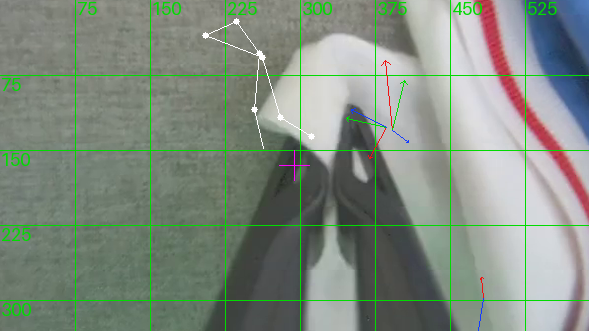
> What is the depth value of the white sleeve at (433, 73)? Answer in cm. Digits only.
9.7
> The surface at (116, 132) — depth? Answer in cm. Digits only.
10.4
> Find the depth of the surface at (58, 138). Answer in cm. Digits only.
10.2
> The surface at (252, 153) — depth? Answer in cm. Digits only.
10.9
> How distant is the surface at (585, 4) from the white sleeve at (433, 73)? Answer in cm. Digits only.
3.2
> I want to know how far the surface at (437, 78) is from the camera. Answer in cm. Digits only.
9.6
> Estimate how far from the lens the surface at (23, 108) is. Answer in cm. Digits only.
10.0
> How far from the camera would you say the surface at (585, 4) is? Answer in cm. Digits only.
8.6
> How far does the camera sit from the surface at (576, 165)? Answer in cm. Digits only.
9.8
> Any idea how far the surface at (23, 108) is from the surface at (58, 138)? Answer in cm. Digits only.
0.9
